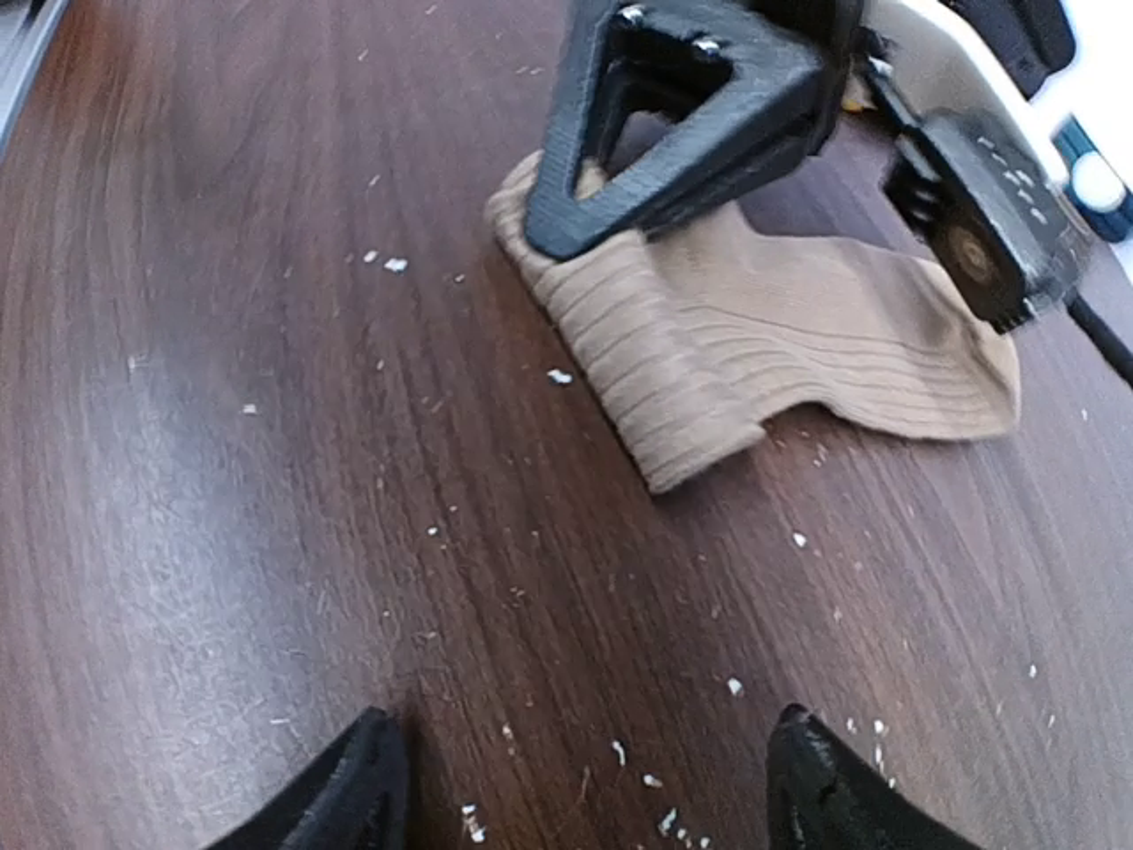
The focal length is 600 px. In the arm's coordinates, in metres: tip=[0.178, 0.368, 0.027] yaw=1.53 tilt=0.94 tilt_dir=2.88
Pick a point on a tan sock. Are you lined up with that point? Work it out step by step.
Tan sock: pixel (717, 326)
Going straight down, the gripper lands at: (559, 740)
Error right in the image ≈ 0.045 m
Error up in the image ≈ 0.104 m
Image right, in the arm's axes = (cos(yaw), sin(yaw)) = (cos(1.53), sin(1.53)) = (0.041, 0.999)
Image up, in the arm's axes = (-sin(yaw), cos(yaw)) = (-0.999, 0.041)
Move = error right × image right + error up × image up = 0.045 × (0.041, 0.999) + 0.104 × (-0.999, 0.041) = (-0.102, 0.049) m
Target = tip + move = (0.178, 0.368) + (-0.102, 0.049) = (0.076, 0.417) m
Length of the move = √((-0.102)² + 0.049²) = 0.113 m
Lined up (within 0.02 m)? 0.113 ≥ 0.02, so no
